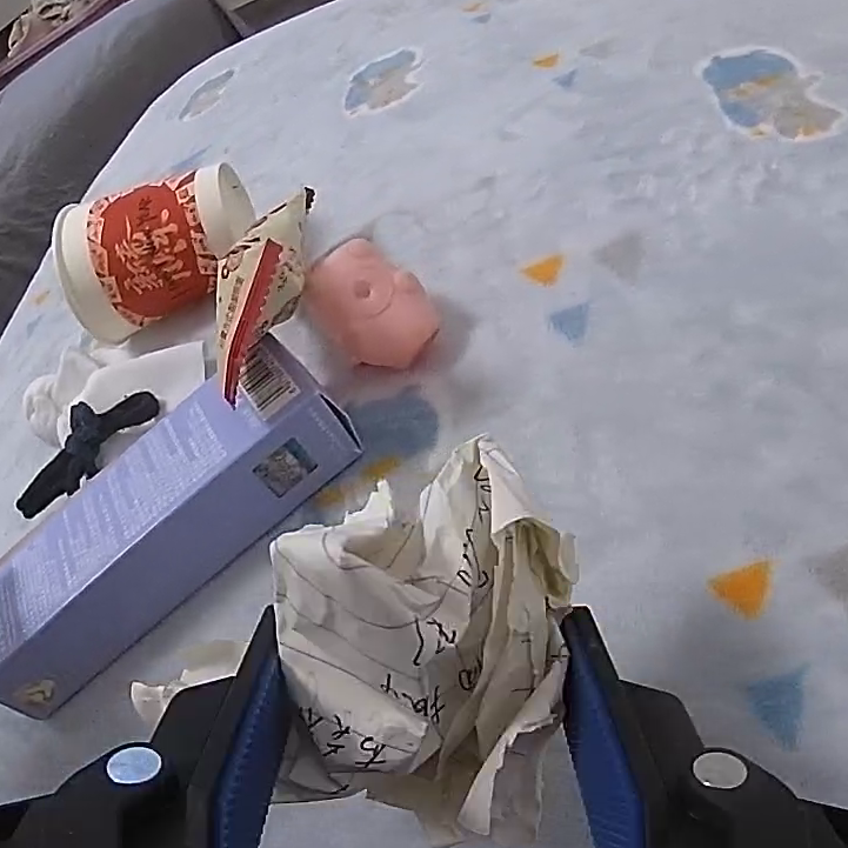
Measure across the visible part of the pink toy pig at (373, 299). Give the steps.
True size ≈ 3.3 cm
Endpoints: (337, 346), (398, 268)
Apparent size = √((398 − 337)² + (346 − 268)²) = 99 px
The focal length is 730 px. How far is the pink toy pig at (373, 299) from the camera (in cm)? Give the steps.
Depth = focal length × true size / apparent size = 730 × 3.3 / 99 = 24.3 cm
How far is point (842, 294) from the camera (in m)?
0.191
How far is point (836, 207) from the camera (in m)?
0.210
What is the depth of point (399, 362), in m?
0.237
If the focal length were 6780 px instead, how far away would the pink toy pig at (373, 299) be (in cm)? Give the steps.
Depth = focal length × true size / apparent size = 6780 × 3.3 / 99 = 226.0 cm
